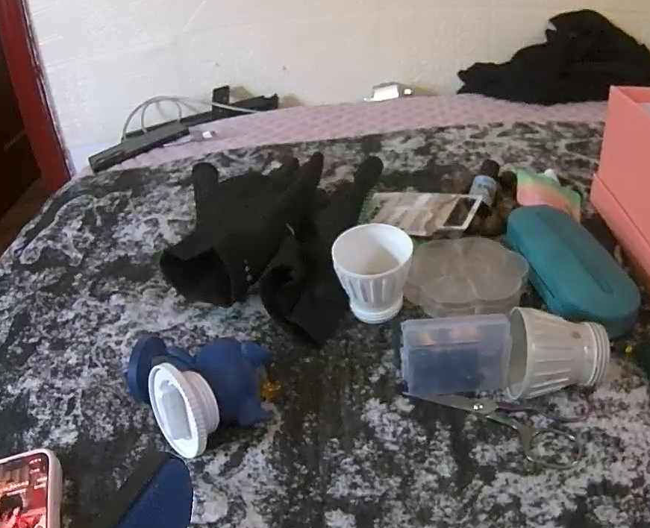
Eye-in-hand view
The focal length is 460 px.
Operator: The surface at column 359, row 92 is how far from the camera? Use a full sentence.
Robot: The surface at column 359, row 92 is at a depth of 89.4 centimeters.
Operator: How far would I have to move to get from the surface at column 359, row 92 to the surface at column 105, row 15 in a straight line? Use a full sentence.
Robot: The distance of the surface at column 359, row 92 from the surface at column 105, row 15 is about 52.3 centimeters.
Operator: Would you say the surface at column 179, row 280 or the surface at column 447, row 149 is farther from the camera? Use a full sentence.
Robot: In this photo, of the surface at column 179, row 280 and the surface at column 447, row 149, the more distant one is the surface at column 447, row 149.
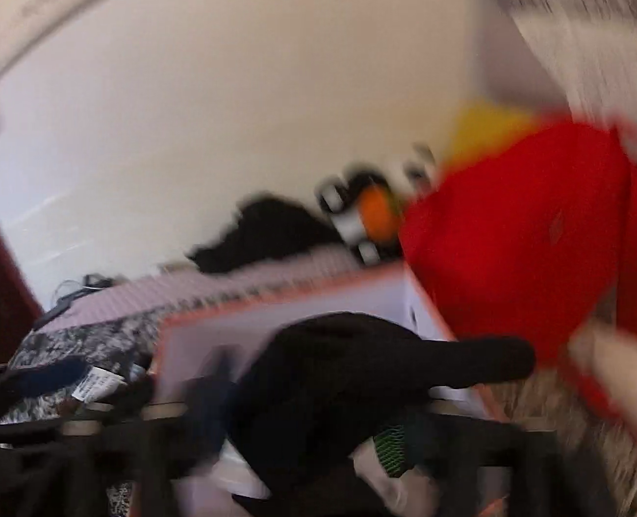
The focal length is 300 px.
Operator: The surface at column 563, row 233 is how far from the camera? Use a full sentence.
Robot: The surface at column 563, row 233 is at a depth of 30.6 centimeters.
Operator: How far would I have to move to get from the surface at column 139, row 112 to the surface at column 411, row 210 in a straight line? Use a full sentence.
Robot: The distance of the surface at column 139, row 112 from the surface at column 411, row 210 is about 68.5 centimeters.
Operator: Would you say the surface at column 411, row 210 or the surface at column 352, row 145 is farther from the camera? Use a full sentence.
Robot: In this photo, of the surface at column 411, row 210 and the surface at column 352, row 145, the more distant one is the surface at column 352, row 145.
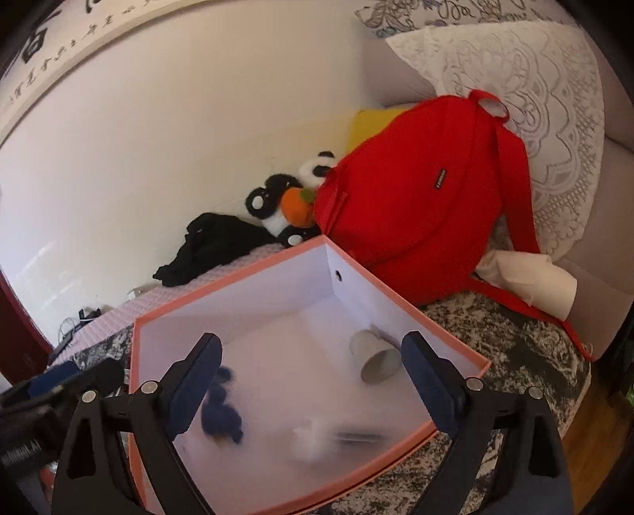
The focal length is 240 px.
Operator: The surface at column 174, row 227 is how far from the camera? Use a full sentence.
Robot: The surface at column 174, row 227 is at a depth of 67.2 centimeters.
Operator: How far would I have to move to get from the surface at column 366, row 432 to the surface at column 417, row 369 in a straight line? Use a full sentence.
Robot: The distance of the surface at column 366, row 432 from the surface at column 417, row 369 is about 22.0 centimeters.
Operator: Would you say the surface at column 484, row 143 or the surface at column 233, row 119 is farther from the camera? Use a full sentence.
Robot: In this photo, of the surface at column 484, row 143 and the surface at column 233, row 119, the more distant one is the surface at column 233, row 119.
